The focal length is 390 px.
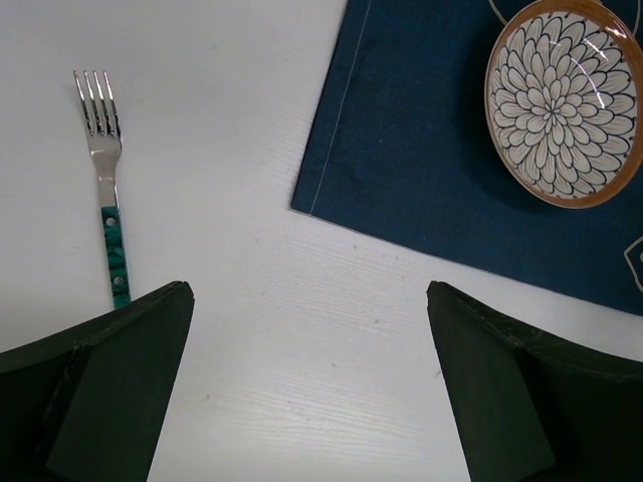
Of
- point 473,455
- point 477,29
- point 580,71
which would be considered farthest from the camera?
point 580,71

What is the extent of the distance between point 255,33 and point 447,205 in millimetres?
233

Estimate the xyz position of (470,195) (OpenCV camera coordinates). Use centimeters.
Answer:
(14.5, -5.1, 38.9)

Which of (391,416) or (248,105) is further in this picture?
(391,416)

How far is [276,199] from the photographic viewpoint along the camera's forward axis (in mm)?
341

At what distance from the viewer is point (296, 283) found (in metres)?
0.349

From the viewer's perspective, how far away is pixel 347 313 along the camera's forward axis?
0.362 meters

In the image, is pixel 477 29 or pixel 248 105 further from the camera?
pixel 477 29

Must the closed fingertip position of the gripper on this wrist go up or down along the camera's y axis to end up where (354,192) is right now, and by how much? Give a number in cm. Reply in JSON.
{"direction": "up", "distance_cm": 6.6}

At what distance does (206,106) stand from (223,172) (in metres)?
0.055

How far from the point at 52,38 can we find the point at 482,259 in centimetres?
41.5

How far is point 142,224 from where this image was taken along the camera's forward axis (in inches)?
12.35

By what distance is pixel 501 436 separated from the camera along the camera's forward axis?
0.293 feet

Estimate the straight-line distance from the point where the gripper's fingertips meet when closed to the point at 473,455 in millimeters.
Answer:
75

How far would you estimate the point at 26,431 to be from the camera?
0.223 feet

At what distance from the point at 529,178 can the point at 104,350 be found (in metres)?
0.403

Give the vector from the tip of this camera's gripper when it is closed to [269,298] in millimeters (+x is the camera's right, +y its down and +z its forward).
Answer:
(-42, 29, 194)

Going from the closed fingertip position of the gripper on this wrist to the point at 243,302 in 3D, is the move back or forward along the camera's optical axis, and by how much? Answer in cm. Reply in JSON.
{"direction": "forward", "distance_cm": 18.8}

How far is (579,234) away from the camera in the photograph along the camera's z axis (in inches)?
16.82

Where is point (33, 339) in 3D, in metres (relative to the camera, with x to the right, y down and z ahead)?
(-0.222, 0.071, 0.297)

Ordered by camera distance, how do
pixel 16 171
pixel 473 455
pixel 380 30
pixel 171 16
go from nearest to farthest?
1. pixel 473 455
2. pixel 16 171
3. pixel 171 16
4. pixel 380 30

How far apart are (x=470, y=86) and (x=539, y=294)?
22.9 cm

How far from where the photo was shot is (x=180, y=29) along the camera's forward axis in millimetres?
315

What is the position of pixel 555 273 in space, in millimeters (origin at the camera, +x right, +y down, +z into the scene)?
(249, 29, 421)

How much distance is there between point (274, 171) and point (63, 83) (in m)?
0.172

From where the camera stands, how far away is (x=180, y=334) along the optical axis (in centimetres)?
13.8
